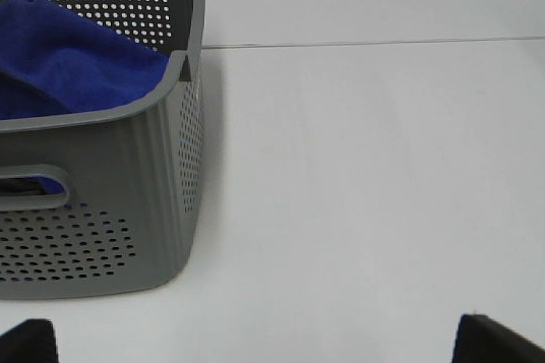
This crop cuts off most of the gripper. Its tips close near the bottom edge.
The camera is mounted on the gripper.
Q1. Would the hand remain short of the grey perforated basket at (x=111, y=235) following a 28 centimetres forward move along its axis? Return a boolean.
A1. false

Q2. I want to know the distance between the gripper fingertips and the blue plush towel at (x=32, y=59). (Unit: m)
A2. Around 0.449 metres to the blue plush towel at (x=32, y=59).

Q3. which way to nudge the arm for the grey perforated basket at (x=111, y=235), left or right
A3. Confirmed: left.

